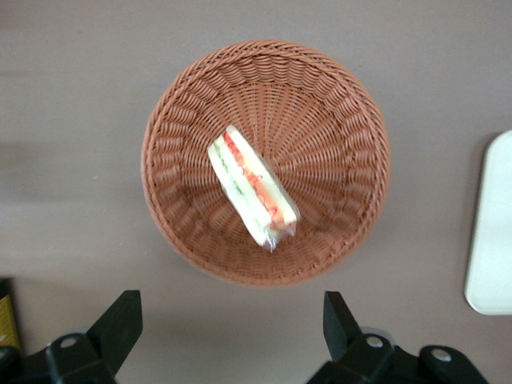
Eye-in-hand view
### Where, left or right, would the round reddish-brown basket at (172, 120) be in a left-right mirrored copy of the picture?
right

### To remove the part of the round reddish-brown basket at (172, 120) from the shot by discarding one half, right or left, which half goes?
left

